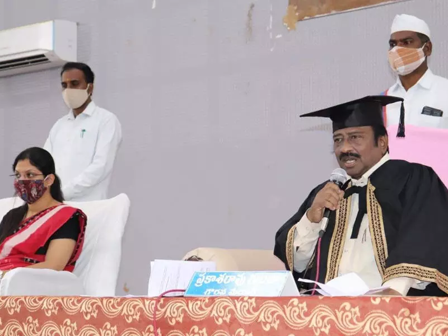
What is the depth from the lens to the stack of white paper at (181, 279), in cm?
421.3
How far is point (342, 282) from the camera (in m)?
3.979
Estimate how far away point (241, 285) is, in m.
3.760
